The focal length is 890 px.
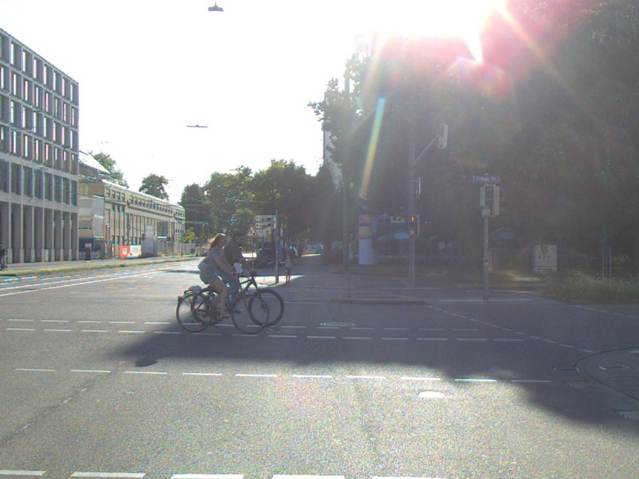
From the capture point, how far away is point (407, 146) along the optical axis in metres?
44.6

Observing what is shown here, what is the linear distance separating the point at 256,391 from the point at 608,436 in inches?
154

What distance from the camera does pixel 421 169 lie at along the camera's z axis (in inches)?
1763

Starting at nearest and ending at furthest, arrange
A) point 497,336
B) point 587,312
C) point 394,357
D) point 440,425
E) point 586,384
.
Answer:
point 440,425, point 586,384, point 394,357, point 497,336, point 587,312

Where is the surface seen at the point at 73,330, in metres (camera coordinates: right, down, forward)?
(-4.53, 1.59, 16.59)

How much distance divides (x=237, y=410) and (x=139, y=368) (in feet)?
11.0

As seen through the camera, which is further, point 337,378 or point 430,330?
point 430,330

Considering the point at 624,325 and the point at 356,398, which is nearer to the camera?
the point at 356,398

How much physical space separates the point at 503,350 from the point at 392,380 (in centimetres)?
408

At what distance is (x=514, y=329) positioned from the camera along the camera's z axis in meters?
18.1

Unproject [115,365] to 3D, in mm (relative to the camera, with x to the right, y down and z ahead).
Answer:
(-2728, 1601, 11980)

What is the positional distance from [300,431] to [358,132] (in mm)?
40898

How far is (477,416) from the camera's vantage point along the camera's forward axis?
8.86m

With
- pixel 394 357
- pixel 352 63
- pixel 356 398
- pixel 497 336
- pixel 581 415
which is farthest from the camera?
pixel 352 63

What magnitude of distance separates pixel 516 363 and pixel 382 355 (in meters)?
2.02

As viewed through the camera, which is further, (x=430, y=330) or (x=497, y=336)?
(x=430, y=330)

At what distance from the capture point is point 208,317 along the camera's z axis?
16.7m

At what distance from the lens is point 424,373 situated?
11.7 meters

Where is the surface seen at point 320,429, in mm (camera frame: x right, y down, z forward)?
(12, 1616, 7950)

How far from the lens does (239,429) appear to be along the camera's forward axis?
26.1 feet

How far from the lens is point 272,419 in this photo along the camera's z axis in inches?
327

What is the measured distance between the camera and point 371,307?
23.0 m

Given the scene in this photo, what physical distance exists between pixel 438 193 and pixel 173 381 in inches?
1389
